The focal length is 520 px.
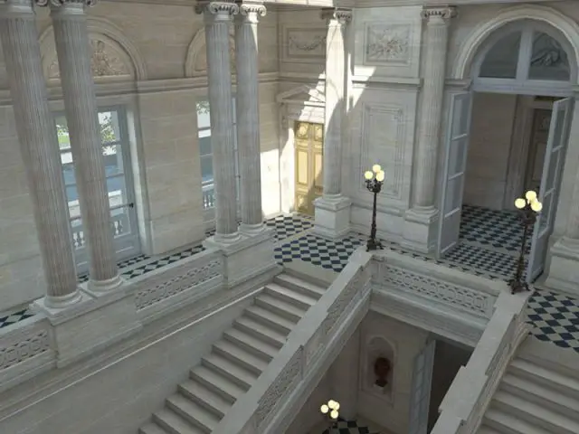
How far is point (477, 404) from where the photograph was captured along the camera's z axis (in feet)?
22.5

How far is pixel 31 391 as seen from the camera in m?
6.78

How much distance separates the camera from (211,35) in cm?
833

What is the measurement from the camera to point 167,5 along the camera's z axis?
32.2ft

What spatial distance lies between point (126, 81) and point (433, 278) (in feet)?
21.2

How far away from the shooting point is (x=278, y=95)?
12.5 m

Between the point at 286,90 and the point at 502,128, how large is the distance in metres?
5.94

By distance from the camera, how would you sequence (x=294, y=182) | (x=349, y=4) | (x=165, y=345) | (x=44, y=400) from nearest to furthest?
(x=44, y=400)
(x=165, y=345)
(x=349, y=4)
(x=294, y=182)

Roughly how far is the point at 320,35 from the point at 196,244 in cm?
534

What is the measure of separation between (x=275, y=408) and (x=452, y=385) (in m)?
2.55

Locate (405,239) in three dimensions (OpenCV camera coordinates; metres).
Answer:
(2.44, 0.47, 10.94)

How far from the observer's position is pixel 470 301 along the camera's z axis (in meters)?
8.29

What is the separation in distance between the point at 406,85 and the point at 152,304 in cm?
637

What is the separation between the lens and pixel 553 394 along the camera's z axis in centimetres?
734

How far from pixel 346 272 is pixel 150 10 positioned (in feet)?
19.6

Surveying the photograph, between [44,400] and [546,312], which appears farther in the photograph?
[546,312]

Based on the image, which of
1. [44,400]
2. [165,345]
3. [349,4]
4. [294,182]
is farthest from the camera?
[294,182]

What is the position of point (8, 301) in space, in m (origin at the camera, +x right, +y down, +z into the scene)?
(-4.68, 1.41, 8.68)

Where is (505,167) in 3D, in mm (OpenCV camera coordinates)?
(5798, -1325, 14008)

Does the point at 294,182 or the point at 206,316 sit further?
the point at 294,182

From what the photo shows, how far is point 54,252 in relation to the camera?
7.00 m

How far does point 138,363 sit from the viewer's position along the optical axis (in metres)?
7.97

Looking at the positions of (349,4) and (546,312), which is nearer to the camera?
(546,312)
